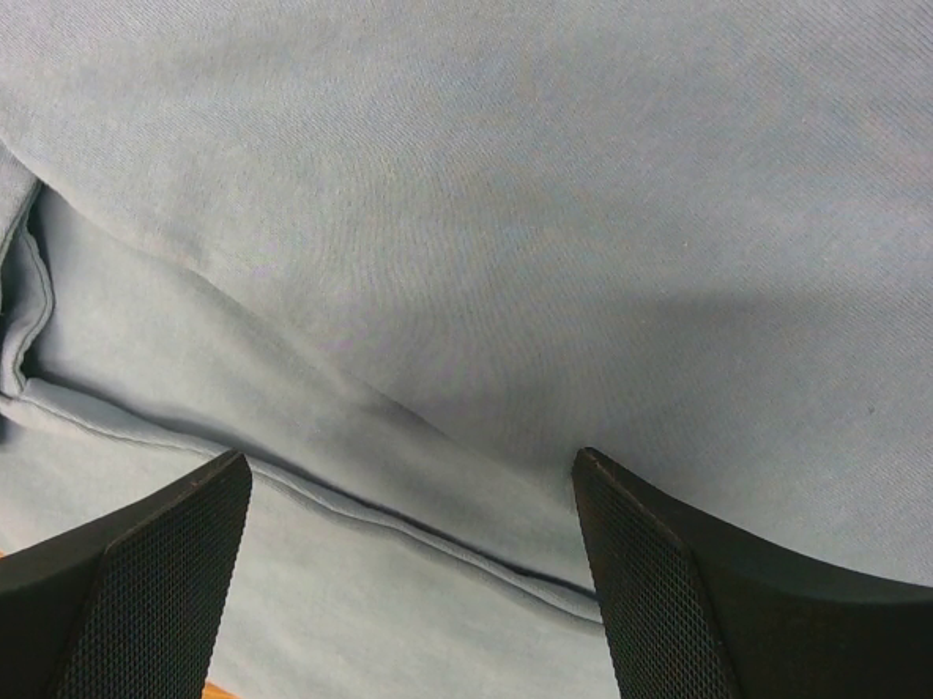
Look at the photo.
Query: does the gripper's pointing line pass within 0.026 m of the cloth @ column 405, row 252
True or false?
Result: False
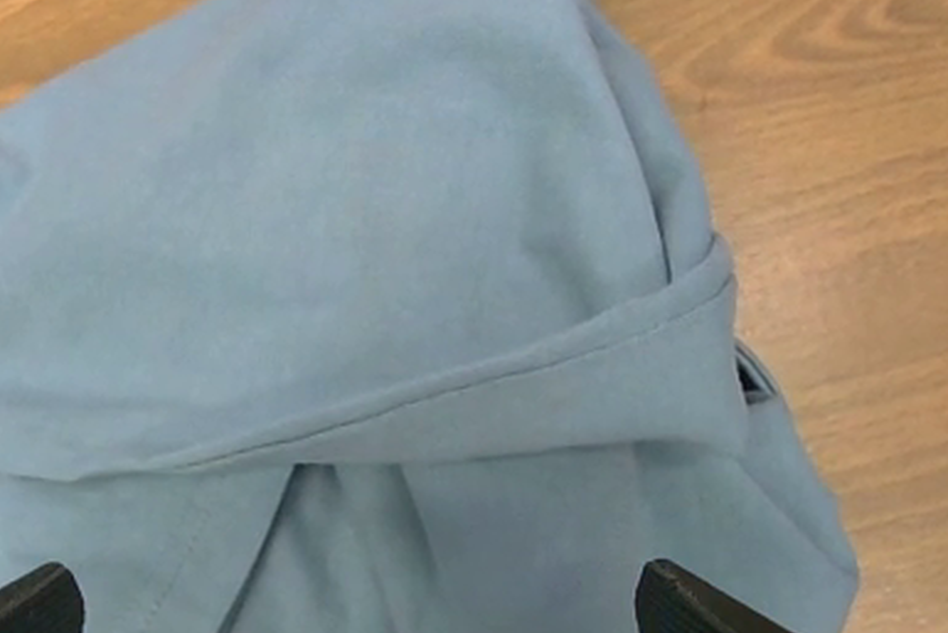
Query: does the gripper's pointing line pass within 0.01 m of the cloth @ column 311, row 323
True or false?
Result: False
